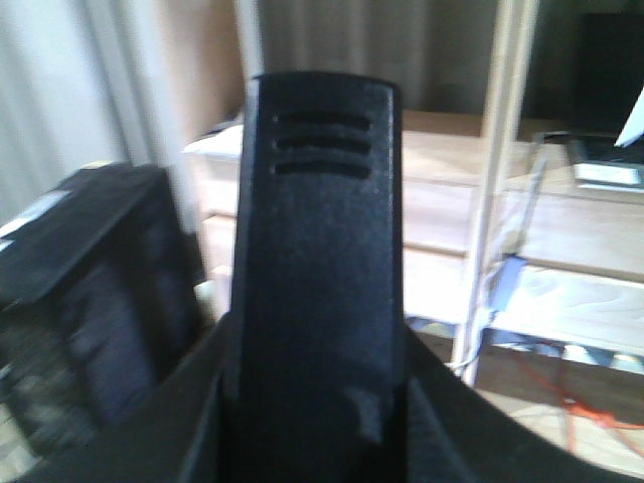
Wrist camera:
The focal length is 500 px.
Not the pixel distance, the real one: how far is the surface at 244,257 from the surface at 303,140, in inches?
1 inch.
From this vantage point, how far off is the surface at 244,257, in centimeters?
10 centimeters.
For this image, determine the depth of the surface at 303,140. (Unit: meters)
0.10 meters.
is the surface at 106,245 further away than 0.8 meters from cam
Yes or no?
Yes.
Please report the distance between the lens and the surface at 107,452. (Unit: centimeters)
7 centimeters.
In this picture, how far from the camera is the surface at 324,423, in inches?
3 inches.
